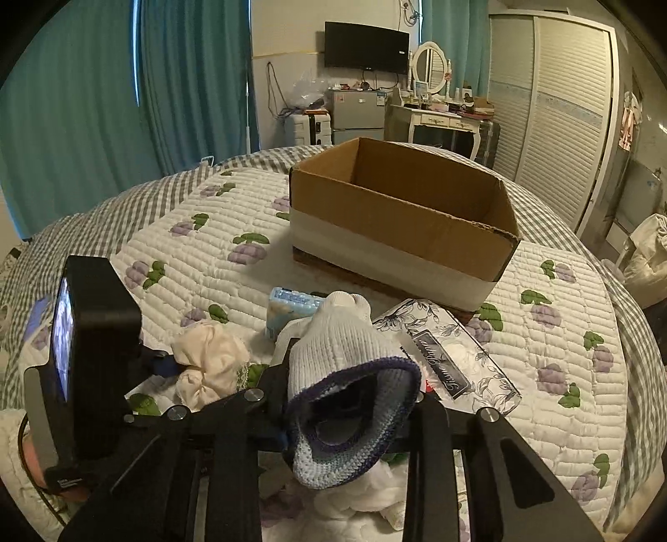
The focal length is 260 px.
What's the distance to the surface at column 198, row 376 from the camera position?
roughly 0.17 m
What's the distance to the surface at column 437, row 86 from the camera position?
roughly 1.71 m
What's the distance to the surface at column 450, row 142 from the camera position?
roughly 2.06 m
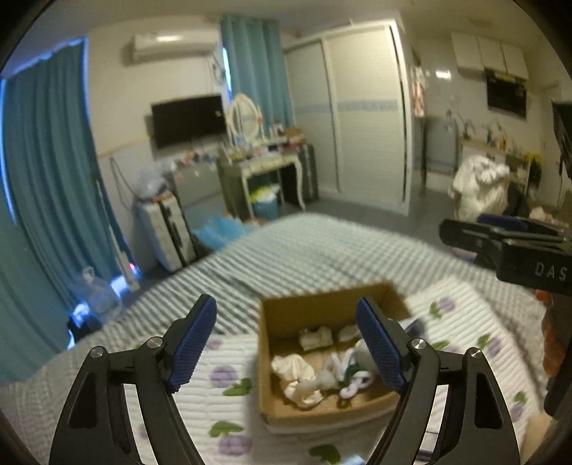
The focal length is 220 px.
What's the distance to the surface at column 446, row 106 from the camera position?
roughly 2.13 m
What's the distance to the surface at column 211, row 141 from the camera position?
roughly 1.94 m
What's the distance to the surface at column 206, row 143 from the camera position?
roughly 1.91 m
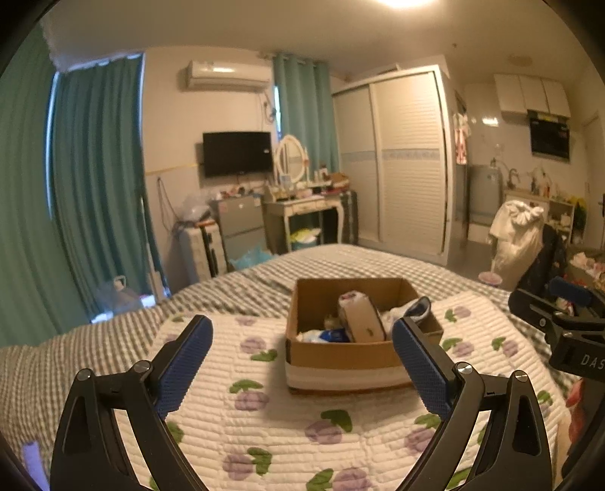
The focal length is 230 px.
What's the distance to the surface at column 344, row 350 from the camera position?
roughly 0.26 m
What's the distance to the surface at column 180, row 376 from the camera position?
roughly 0.07 m
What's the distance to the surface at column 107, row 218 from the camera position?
roughly 1.46 m
